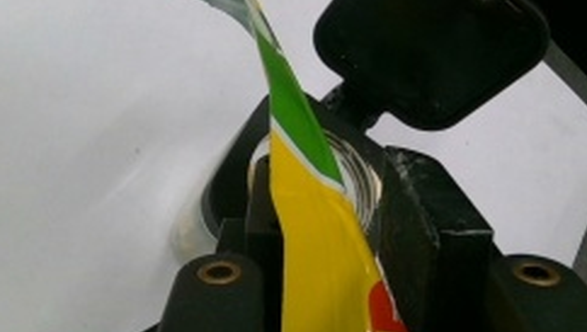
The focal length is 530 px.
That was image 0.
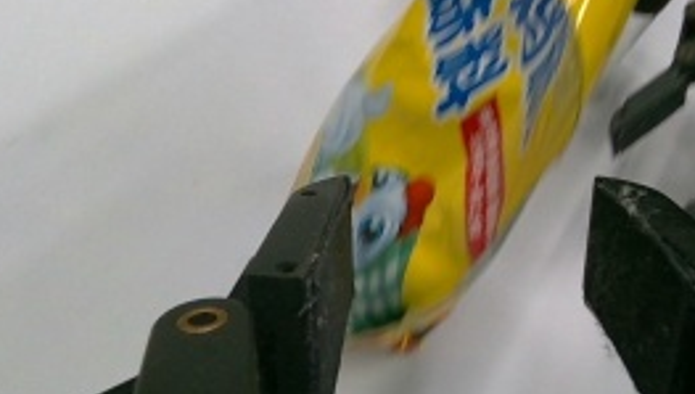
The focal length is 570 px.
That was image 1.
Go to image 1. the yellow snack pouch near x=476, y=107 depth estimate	161 mm
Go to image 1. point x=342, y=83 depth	288 mm
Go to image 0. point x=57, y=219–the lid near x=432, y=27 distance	189 mm
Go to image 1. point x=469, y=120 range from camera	161 mm
